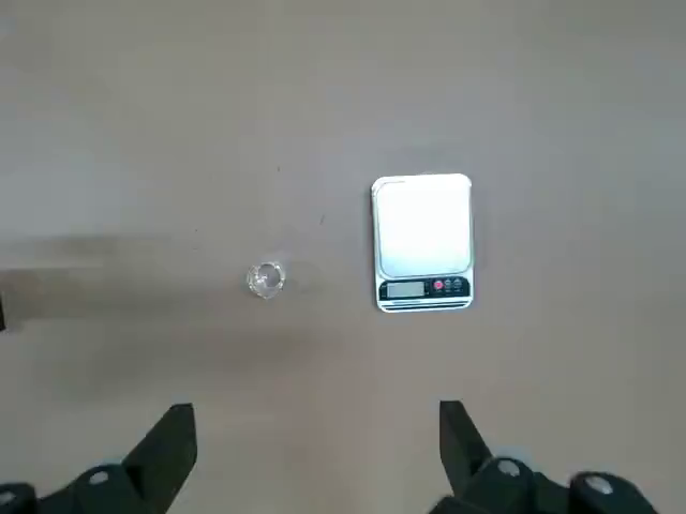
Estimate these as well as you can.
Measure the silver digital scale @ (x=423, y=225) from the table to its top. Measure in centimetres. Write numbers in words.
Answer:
Three centimetres.
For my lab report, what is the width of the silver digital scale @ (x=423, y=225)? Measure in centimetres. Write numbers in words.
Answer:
Fourteen centimetres.
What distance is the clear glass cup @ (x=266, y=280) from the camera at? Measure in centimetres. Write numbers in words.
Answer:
Sixty-four centimetres.
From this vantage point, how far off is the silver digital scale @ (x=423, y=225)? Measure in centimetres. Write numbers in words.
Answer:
Sixty centimetres.
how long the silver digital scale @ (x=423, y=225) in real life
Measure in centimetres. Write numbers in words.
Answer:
Twenty centimetres.
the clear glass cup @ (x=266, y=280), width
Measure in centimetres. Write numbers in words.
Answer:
Six centimetres.
